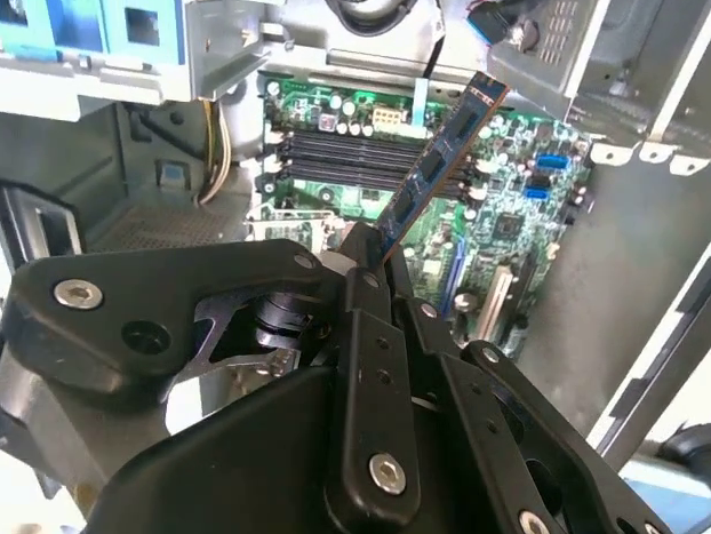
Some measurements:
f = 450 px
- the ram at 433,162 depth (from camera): 0.14 meters
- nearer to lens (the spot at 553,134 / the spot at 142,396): the spot at 142,396
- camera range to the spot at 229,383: 0.35 meters
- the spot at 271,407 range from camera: 0.07 meters
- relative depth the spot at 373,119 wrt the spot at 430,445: 0.23 meters
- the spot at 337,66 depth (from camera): 0.31 meters
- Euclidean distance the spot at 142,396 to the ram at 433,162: 0.10 meters
